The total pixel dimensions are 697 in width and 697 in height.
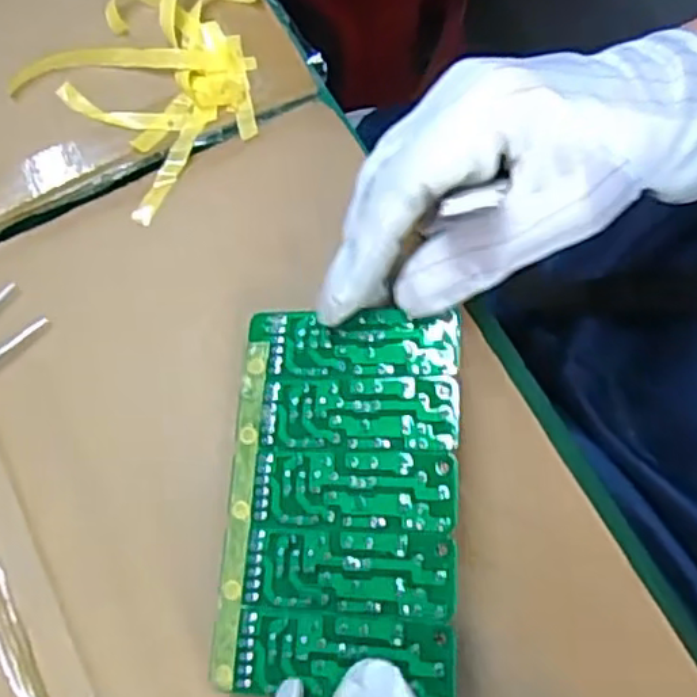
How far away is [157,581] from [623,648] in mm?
163

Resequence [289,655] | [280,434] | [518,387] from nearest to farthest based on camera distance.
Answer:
[289,655] → [280,434] → [518,387]

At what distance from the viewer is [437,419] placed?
0.274m

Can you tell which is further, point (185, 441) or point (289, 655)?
point (185, 441)

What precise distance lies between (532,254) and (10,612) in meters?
0.223

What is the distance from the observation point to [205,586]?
293 millimetres

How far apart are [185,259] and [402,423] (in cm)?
11.9

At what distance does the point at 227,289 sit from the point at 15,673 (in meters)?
0.160

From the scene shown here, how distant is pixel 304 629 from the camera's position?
0.850 feet

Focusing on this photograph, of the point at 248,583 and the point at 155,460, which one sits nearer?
the point at 248,583

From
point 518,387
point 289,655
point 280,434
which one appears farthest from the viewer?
point 518,387

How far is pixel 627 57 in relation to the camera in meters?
0.292

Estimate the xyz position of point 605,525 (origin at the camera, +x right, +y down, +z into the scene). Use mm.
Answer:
(90, 62, 295)

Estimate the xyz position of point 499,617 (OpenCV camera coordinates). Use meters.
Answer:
(0.051, 0.092, 0.285)

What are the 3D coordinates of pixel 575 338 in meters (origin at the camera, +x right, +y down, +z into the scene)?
(0.128, -0.006, 0.466)

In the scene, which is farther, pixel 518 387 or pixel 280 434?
pixel 518 387

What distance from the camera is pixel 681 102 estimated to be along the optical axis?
286 millimetres

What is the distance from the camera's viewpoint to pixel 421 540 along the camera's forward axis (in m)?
0.261

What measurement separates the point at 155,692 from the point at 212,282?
15.3 cm

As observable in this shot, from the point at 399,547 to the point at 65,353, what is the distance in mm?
150

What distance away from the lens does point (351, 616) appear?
0.844 feet

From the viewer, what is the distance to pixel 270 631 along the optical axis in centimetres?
26.2

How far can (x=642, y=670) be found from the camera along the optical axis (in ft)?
0.925
